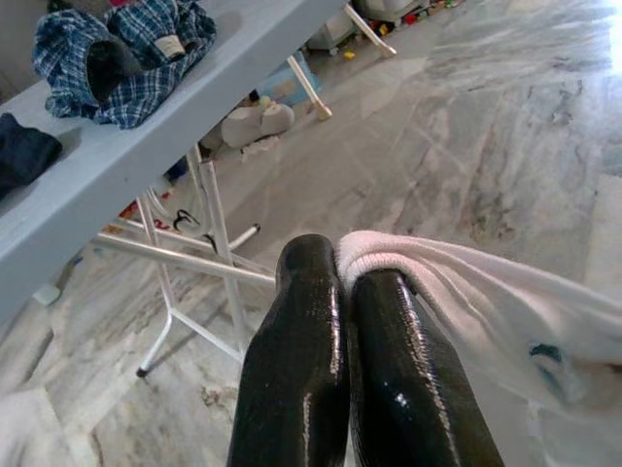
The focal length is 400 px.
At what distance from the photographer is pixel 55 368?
4.404 feet

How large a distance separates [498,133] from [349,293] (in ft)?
4.505

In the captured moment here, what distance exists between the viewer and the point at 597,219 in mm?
942

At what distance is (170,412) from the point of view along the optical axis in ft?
3.429

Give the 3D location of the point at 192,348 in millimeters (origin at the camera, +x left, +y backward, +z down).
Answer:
(356, -1162, 343)

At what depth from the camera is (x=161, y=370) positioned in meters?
1.152

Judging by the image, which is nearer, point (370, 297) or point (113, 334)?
point (370, 297)

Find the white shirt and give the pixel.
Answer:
[467, 292]

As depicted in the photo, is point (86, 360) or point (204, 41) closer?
point (204, 41)

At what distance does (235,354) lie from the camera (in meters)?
0.910

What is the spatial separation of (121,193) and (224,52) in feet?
0.696

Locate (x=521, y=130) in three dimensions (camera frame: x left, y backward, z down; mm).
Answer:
(-658, -1241, -322)

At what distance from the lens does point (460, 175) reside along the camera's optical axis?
1206 millimetres

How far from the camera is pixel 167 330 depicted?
1.114 metres

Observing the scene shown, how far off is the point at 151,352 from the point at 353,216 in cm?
73.1

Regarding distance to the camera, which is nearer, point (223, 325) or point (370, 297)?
point (370, 297)

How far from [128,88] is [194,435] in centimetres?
86.6

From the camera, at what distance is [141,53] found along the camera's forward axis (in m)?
0.460
